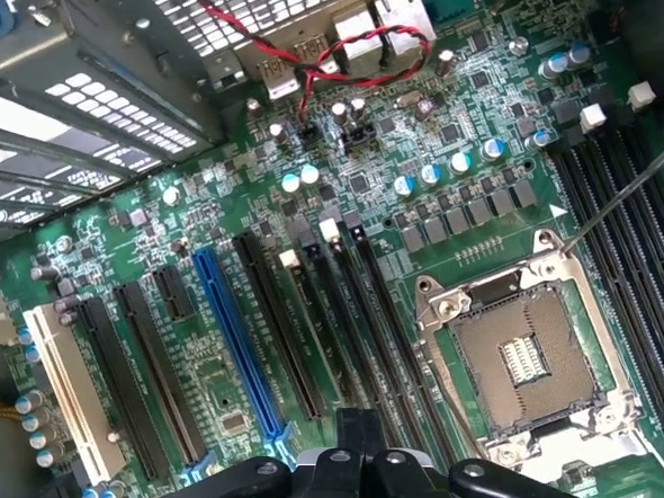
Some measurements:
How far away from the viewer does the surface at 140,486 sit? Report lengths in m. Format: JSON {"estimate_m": 0.211}
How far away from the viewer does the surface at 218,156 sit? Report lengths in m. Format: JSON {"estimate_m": 0.207}
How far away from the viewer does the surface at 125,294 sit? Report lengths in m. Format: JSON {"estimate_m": 0.199}
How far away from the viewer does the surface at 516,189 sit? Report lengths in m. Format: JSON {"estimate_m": 0.192}
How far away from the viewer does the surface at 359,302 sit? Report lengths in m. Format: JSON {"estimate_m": 0.199}
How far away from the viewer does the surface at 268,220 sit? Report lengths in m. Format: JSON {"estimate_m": 0.206}
